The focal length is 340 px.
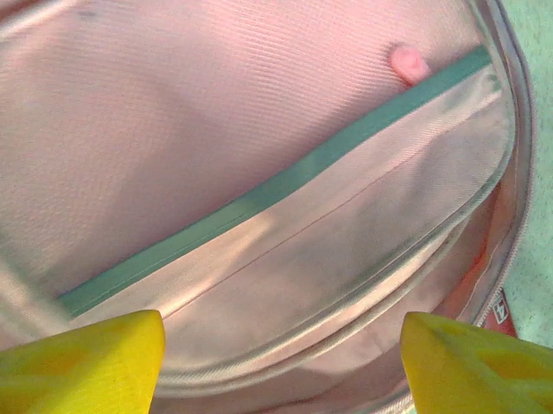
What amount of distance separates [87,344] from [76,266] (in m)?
0.069

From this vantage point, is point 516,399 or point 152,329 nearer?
point 516,399

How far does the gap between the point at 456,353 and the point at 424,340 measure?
0.041ft

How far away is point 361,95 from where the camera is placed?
154mm

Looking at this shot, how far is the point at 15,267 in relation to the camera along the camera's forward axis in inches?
4.81

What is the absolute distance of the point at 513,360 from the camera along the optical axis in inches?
2.72

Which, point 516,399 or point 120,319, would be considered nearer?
point 516,399

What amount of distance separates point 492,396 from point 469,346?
1.6 centimetres

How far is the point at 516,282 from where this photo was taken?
308 millimetres

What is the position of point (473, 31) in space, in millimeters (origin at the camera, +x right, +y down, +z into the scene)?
(101, -90, 170)

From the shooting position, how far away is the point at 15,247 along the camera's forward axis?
12.2cm

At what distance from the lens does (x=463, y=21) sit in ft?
0.550

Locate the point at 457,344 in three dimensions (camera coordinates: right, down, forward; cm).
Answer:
(3.8, 2.9, 7.0)

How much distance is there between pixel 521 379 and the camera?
6.3 centimetres

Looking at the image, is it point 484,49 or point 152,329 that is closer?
point 152,329

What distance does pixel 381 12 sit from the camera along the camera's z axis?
0.503ft

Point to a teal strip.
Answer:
(285, 185)

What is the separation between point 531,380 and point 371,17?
14.9cm
